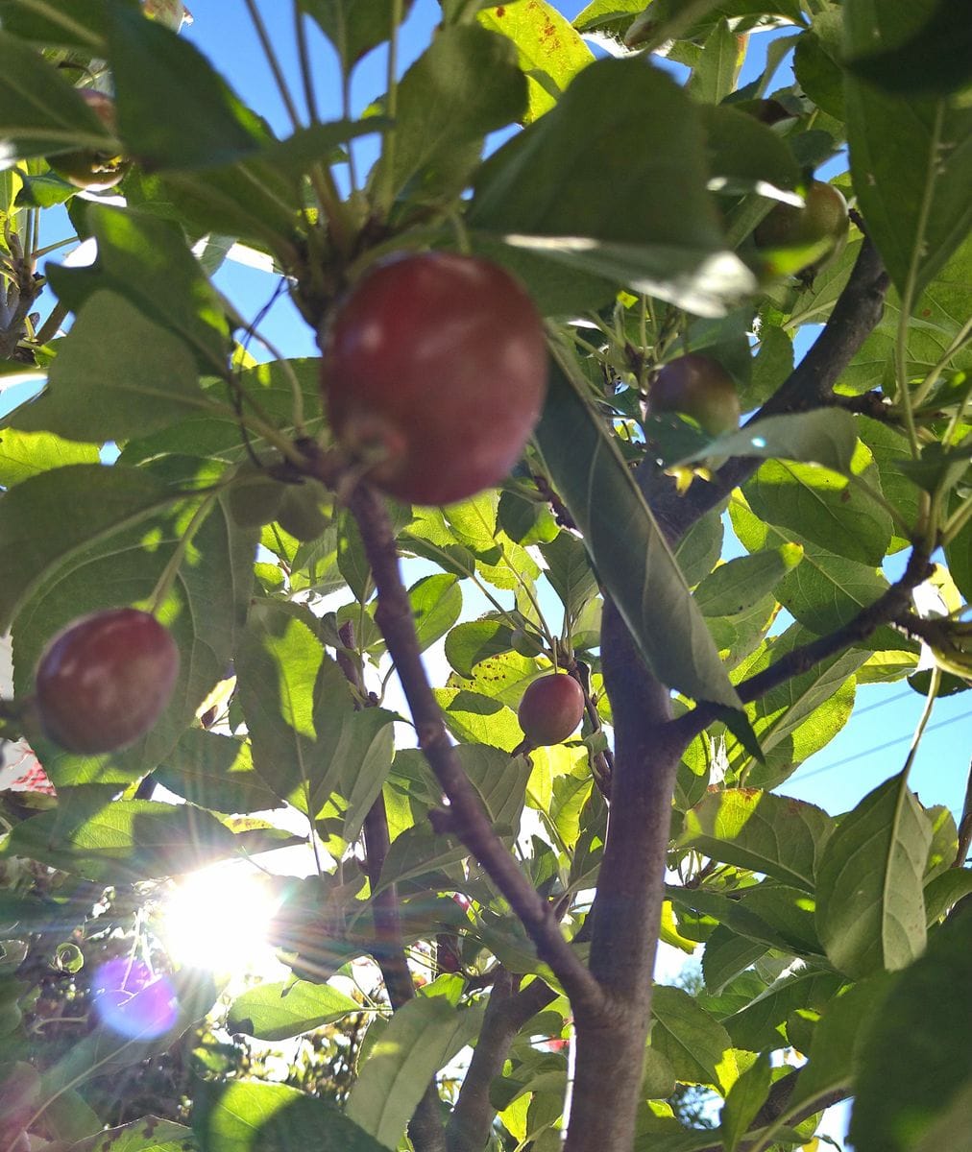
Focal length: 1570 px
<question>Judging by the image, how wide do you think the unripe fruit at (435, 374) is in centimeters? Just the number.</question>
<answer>3.6</answer>
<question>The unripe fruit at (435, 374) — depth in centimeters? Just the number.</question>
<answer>22.1</answer>
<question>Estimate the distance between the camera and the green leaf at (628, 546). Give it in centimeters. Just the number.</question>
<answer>30.3</answer>
